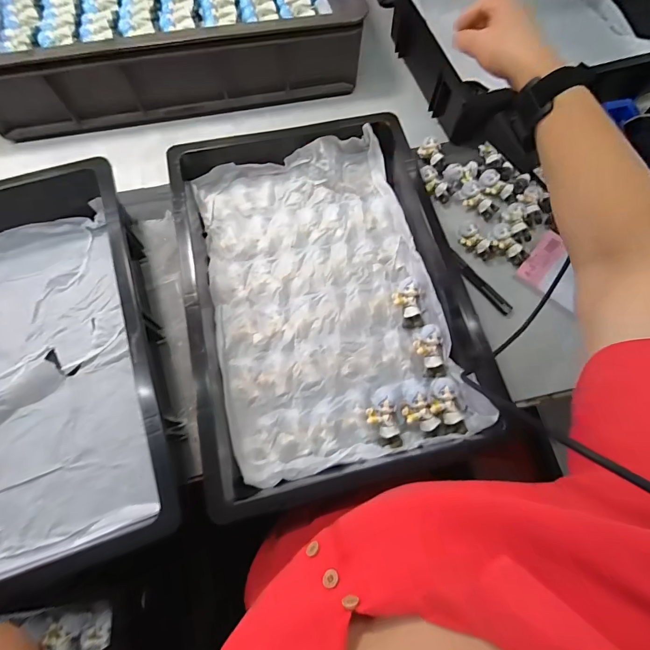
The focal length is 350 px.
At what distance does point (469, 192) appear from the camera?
49.4cm

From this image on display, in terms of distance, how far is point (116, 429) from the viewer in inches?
15.78

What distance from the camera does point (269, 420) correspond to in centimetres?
38.4

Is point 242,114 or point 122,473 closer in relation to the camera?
point 122,473

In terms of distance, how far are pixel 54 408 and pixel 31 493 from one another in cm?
9.0

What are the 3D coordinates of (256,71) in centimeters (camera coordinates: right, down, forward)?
(-10.1, -37.4, 51.6)

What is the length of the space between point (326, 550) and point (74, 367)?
0.36 meters

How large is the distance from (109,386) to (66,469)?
9.7cm

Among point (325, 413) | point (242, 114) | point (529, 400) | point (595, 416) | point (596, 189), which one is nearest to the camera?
point (595, 416)

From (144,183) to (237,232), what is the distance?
0.604 feet

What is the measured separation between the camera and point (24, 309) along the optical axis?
1.416 ft

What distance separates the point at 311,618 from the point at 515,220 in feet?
1.61

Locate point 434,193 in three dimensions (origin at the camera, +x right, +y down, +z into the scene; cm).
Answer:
(16.0, -19.2, 51.0)

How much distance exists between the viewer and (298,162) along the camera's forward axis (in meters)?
0.47

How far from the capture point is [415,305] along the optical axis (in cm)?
41.7

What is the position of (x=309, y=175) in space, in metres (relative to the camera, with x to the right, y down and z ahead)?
(-0.021, -0.205, 0.479)

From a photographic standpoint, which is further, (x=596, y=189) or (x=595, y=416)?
(x=596, y=189)

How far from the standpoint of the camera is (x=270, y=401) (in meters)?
0.40

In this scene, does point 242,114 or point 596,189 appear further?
point 242,114

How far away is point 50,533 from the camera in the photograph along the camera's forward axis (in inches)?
14.63

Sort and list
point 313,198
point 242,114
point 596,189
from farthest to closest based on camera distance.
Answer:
point 242,114 → point 313,198 → point 596,189

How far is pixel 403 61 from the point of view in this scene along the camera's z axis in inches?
23.02

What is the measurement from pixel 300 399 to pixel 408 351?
0.14 m
